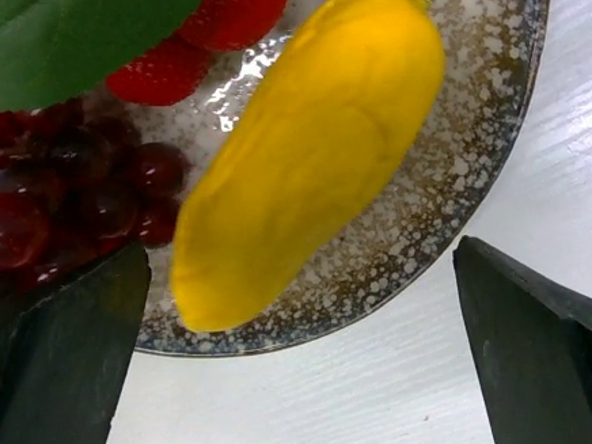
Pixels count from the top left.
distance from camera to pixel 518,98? Approximately 6 in
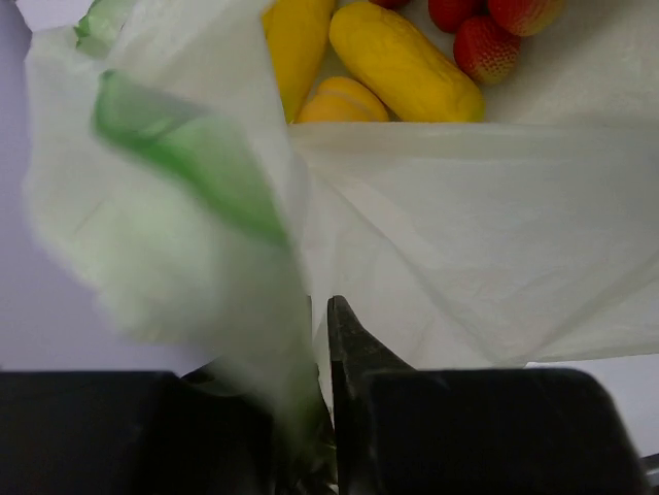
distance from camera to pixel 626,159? Approximately 9 in
